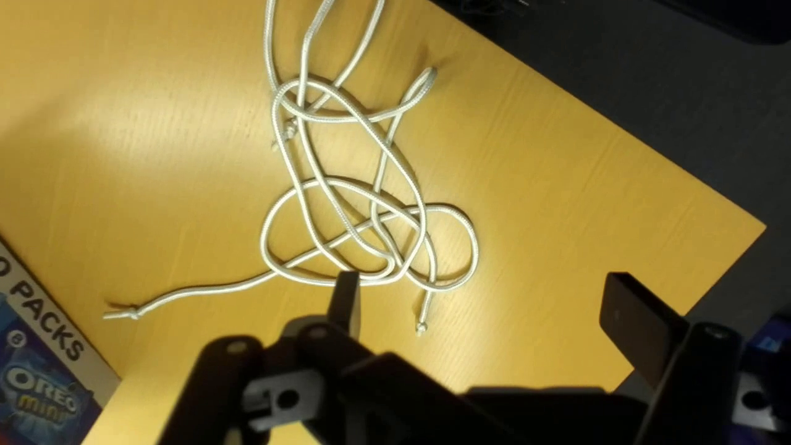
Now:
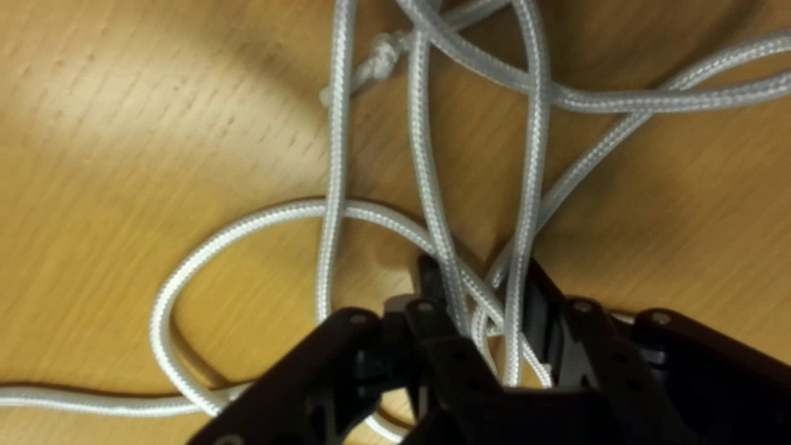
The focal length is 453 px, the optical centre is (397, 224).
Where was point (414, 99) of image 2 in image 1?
[306, 142]
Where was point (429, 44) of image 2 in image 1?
[303, 120]
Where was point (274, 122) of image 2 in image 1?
[258, 162]
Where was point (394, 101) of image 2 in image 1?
[299, 143]
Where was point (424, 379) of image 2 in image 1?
on the gripper
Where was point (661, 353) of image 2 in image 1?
on the gripper
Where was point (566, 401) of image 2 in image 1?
on the gripper
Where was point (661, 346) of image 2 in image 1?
on the gripper
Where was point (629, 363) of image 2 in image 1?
on the gripper
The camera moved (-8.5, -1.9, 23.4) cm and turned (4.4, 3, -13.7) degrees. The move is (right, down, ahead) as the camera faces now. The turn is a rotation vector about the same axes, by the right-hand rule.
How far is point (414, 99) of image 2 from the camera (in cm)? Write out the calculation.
In image 1: (306, 142)
Lens distortion: small
Corrected for the turn = (306, 142) rotated by (-4.4, -3, 13.7) degrees = (301, 155)
Disparity in x = 301 - 414 = -113 px
Pixels from centre = 301 - 397 = -96 px
Depth = (focal length * move right - pixels from centre * move ahead) / disparity = (453 * (-8.5) - (-96) * 23.4) / (-113) = (-3850.5 - (-2246.4)) / (-113) = -1604.1 / (-113) = 14.2 cm
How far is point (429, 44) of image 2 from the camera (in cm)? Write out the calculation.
In image 1: (303, 120)
Lens distortion: small
Corrected for the turn = (303, 120) rotated by (-4.4, -3, 13.7) degrees = (303, 133)
Disparity in x = 303 - 429 = -126 px
Pixels from centre = 303 - 397 = -94 px
Depth = (focal length * move right - pixels from centre * move ahead) / disparity = (453 * (-8.5) - (-94) * 23.4) / (-126) = (-3850.5 - (-2199.6)) / (-126) = -1650.9 / (-126) = 13.1 cm
